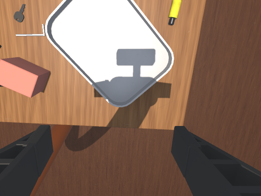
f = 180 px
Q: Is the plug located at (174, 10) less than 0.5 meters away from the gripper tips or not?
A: Yes.
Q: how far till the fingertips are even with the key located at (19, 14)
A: Roughly 32.2 centimeters.
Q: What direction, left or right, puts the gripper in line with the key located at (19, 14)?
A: Left.
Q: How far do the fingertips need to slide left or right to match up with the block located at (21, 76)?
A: 18.4 centimeters to the left.
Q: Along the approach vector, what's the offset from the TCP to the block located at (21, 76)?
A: Roughly 25.0 centimeters.
